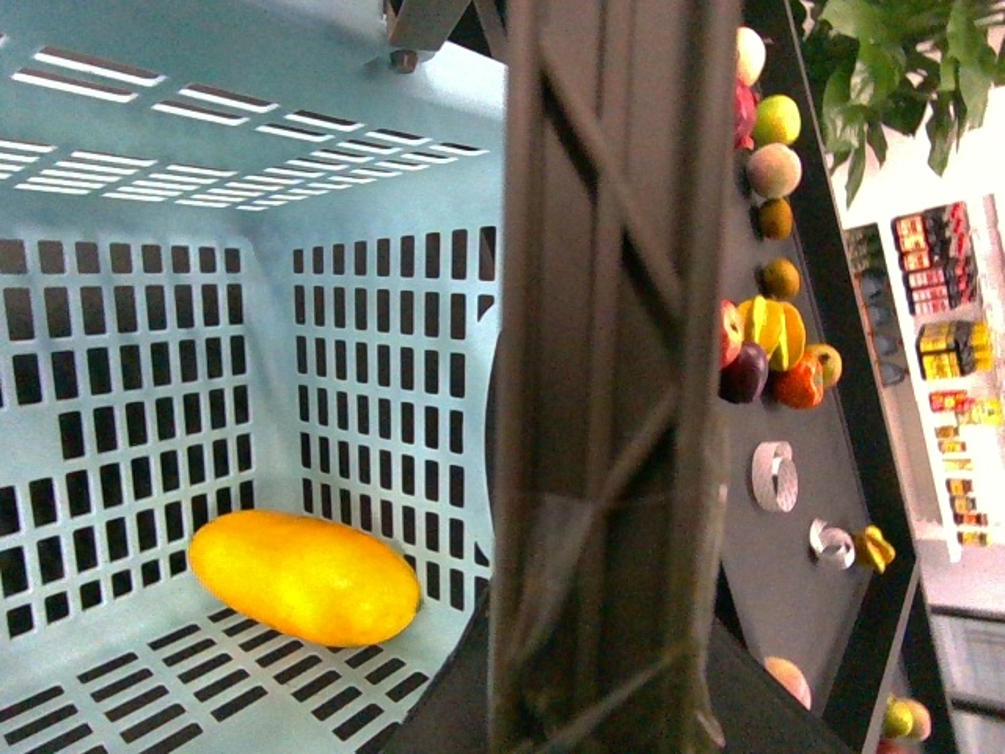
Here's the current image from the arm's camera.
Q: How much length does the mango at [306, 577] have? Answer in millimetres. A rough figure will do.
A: about 126 mm
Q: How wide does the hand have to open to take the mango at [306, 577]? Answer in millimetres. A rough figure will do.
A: about 58 mm
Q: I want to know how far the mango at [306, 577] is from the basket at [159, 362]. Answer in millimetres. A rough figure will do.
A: about 132 mm
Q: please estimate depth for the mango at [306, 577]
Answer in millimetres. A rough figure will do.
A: about 301 mm
